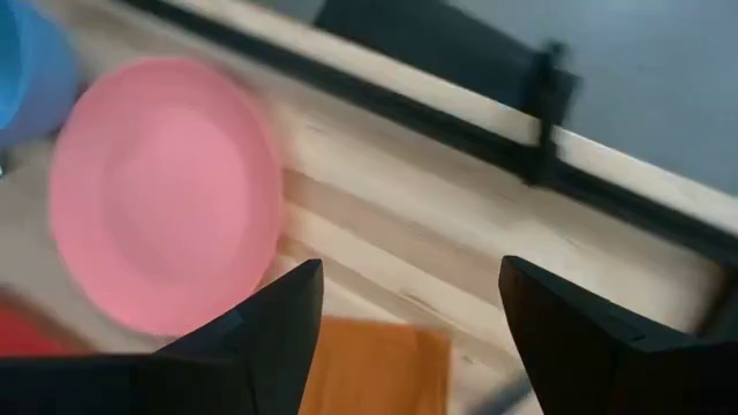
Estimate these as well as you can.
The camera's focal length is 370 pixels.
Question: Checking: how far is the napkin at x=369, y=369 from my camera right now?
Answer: ~11.7 in

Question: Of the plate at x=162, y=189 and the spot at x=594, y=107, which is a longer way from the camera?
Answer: the plate at x=162, y=189

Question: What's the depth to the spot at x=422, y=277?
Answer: ~11.5 in

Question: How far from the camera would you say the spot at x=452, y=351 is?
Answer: ~11.3 in

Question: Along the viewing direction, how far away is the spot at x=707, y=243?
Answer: ~9.4 in

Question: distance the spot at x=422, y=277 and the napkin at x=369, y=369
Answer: ~3.4 in

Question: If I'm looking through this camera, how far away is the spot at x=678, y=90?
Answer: ~10.1 in

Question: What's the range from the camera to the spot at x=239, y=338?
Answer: ~2.4 in

